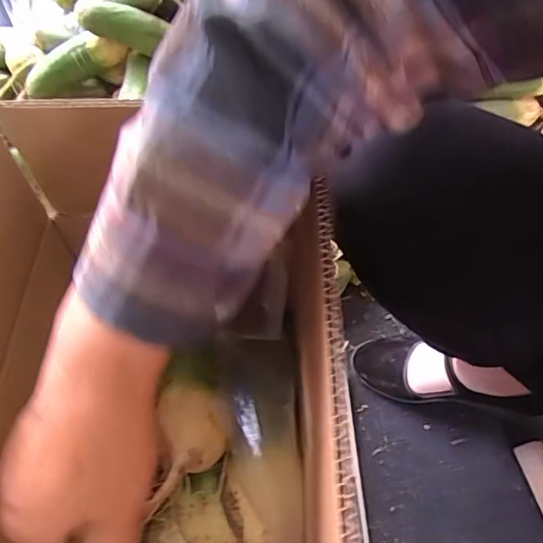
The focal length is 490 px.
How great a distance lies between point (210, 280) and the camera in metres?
0.205

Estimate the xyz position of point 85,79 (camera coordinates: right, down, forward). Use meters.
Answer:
(-0.290, -0.299, 0.767)

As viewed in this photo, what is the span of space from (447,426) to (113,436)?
519 mm

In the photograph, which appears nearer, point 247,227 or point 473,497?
point 247,227

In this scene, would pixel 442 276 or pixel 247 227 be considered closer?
pixel 247 227

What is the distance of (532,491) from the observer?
1.890ft

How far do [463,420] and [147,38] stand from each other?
2.221 ft

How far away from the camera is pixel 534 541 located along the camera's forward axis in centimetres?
54.6

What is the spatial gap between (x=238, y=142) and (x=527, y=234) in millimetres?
279

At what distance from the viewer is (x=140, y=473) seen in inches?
8.52

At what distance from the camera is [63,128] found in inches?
11.27

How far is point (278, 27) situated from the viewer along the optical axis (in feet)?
0.577

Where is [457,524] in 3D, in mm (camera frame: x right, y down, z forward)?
(211, 288, 558)

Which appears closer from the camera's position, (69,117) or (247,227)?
(247,227)

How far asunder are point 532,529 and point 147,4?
83.6 centimetres

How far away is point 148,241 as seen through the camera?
0.189 meters

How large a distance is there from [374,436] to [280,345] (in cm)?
32.7

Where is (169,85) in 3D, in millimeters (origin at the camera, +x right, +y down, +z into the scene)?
(-41, -74, 194)

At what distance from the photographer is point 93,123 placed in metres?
0.282

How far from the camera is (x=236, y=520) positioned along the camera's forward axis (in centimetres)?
33.9

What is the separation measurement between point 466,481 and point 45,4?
3.546ft

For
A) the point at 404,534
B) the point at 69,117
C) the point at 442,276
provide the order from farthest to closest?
the point at 404,534 > the point at 442,276 > the point at 69,117

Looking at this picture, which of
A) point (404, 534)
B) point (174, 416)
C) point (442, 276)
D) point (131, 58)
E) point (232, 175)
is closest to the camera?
point (232, 175)
